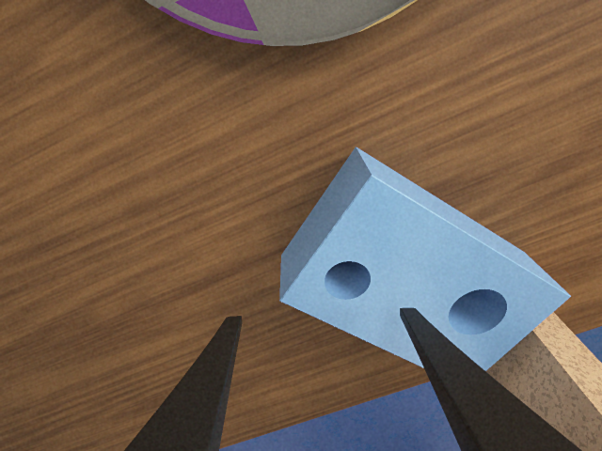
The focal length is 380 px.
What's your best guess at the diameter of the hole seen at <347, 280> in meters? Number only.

0.023

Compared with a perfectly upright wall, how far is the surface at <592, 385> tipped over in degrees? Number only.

0

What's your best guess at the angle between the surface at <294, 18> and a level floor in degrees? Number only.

33

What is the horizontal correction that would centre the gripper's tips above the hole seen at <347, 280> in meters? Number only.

0.015

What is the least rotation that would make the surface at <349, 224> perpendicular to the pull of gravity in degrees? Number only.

0

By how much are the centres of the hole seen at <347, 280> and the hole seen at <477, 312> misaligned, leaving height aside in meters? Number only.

0.073

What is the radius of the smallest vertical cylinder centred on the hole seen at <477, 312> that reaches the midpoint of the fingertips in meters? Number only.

0.086

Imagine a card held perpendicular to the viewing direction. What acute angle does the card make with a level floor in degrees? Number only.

27

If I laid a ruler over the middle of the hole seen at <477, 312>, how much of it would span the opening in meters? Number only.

0.030

